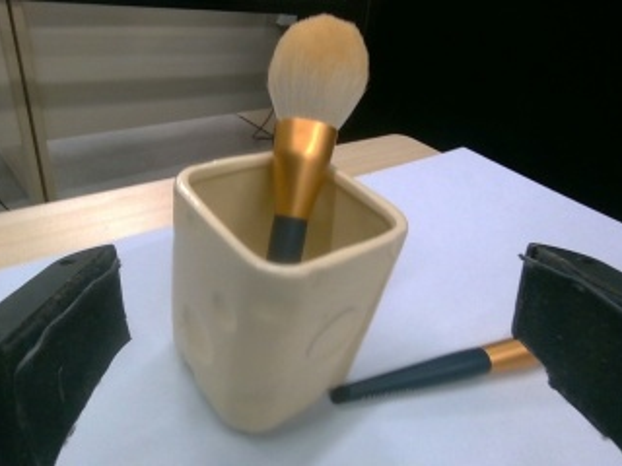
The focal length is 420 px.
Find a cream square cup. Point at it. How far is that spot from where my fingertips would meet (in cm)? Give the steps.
Where the fingertips would meet: pixel (312, 260), depth ≈ 11.4 cm
Cream square cup: pixel (271, 319), depth ≈ 15.2 cm
Forward = object depth − fingertip depth = 15.2 − 11.4 = 3.8 cm
Right of the fingertips ≈ -1.2 cm
Down from the fingertips ≈ 2.4 cm
Straight-line distance = √(forward² + right² + down²) = √(3.8² + (-1.2)² + 2.4²) = 4.7 cm
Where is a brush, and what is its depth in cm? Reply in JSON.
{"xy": [317, 72], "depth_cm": 18.6}
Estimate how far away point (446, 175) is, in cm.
49.3
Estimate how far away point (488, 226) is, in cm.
41.1
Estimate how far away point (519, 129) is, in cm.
98.2
